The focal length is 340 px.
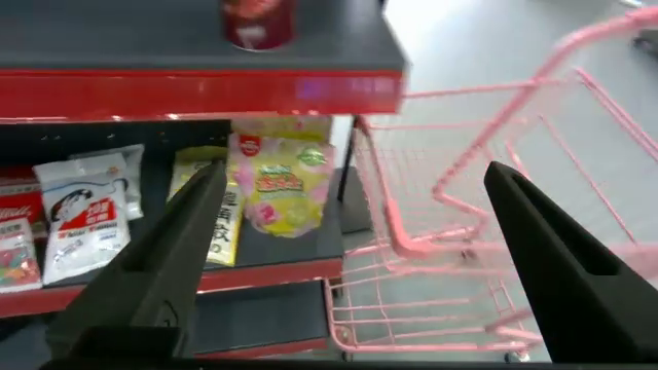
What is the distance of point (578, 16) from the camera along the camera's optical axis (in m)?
2.78

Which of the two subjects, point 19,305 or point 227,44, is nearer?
point 227,44

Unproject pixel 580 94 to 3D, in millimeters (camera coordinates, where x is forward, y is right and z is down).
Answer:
(2076, 1571, -570)

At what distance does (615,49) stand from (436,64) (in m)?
1.41

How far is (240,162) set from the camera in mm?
543

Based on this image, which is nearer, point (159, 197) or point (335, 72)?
point (335, 72)

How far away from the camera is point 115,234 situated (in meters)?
0.58

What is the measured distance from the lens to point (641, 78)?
228.0 centimetres

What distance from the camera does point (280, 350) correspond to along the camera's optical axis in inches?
35.74

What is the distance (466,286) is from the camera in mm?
1196

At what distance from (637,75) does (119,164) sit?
310.5cm

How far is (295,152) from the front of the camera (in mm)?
536

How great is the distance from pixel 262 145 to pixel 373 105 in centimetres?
26.3

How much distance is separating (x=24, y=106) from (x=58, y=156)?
522 millimetres

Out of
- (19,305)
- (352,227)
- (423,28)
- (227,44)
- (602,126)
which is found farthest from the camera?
(423,28)

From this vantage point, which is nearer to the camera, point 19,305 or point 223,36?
point 223,36

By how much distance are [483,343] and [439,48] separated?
6.208ft

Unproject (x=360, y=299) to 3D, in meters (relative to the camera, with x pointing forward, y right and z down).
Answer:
(1.128, 0.110, 0.384)

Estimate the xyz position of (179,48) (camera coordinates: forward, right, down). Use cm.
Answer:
(27.9, -12.4, -11.4)

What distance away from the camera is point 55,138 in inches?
25.20

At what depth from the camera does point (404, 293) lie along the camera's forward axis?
1.16m

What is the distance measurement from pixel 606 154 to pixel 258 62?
2190 millimetres

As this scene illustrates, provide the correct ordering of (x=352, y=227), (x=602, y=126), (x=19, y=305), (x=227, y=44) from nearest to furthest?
(x=227, y=44)
(x=19, y=305)
(x=352, y=227)
(x=602, y=126)
